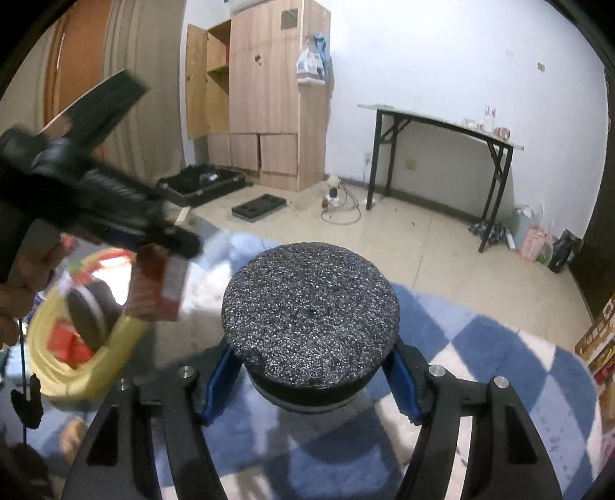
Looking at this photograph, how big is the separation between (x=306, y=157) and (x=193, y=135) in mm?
1152

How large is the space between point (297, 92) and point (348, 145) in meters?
0.664

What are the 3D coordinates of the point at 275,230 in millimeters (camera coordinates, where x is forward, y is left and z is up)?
(1404, 178, 196)

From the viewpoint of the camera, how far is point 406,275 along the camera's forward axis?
112.0 cm

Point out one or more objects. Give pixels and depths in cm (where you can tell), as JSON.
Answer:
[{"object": "round black tin", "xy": [311, 307], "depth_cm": 8.5}, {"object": "wooden wardrobe", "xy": [265, 96], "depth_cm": 154.4}, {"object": "folding table", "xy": [441, 127]}, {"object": "yellow basin", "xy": [100, 365]}]

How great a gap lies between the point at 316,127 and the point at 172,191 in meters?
1.266

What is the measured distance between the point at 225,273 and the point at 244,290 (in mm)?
250

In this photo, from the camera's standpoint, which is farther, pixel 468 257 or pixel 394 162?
pixel 394 162

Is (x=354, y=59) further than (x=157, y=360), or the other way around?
(x=354, y=59)

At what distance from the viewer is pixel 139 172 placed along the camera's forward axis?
1672mm

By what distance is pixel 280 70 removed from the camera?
1.368 meters

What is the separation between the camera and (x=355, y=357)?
0.073m

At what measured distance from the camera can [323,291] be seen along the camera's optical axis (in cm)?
9.0

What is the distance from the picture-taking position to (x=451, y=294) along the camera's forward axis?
101.2 cm

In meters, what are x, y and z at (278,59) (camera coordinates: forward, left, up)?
(1.313, 0.201, 1.529)

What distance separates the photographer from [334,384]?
6.8cm

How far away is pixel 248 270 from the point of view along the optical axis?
0.097 metres
